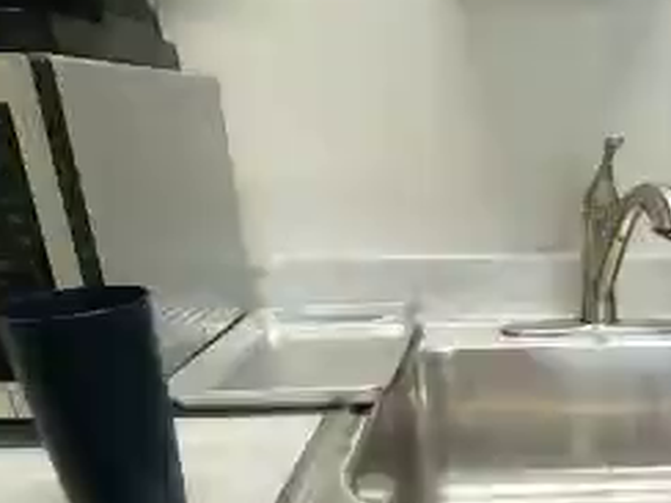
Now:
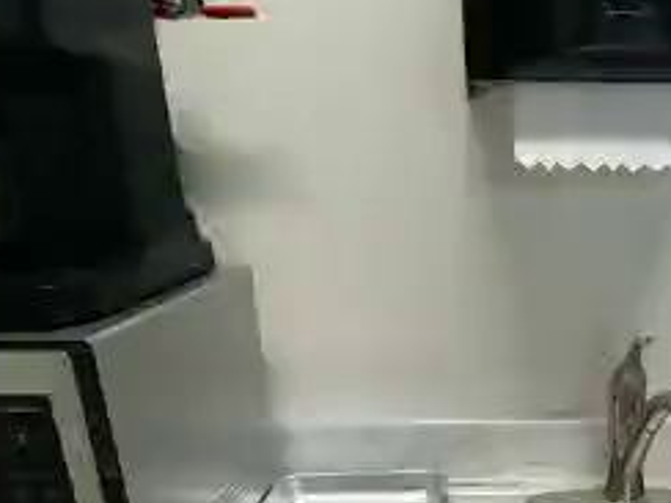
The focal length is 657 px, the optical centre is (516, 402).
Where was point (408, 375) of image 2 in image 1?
[381, 207]
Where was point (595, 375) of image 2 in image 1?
[567, 205]
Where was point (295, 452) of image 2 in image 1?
[268, 285]
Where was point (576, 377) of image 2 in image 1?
[548, 209]
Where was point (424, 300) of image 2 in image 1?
[396, 126]
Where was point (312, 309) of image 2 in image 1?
[282, 135]
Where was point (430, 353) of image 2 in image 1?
[403, 183]
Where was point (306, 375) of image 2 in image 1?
[278, 208]
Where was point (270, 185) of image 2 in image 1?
out of view
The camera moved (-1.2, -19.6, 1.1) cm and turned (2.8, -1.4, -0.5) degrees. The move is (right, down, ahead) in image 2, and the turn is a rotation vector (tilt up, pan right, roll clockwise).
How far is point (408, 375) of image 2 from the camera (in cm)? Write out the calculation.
In image 1: (381, 207)
Lens distortion: small
Corrected for the turn = (381, 207) rotated by (-2.8, 1.4, 0.5) degrees = (401, 241)
Shift in y = 241 - 375 = -134 px
Pixels from centre = 241 - 402 = -161 px
Depth = (focal length * move down - pixels from centre * move ahead) / shift = (657 * (-19.6) - (-161) * 1.1) / (-134) = (-12877.2 - (-177.1)) / (-134) = -12700.1 / (-134) = 94.8 cm
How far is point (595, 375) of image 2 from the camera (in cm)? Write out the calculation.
In image 1: (567, 205)
Lens distortion: small
Corrected for the turn = (567, 205) rotated by (-2.8, 1.4, 0.5) degrees = (584, 240)
Shift in y = 240 - 375 = -135 px
Pixels from centre = 240 - 402 = -162 px
Depth = (focal length * move down - pixels from centre * move ahead) / shift = (657 * (-19.6) - (-162) * 1.1) / (-135) = (-12877.2 - (-178.2)) / (-135) = -12699 / (-135) = 94.1 cm
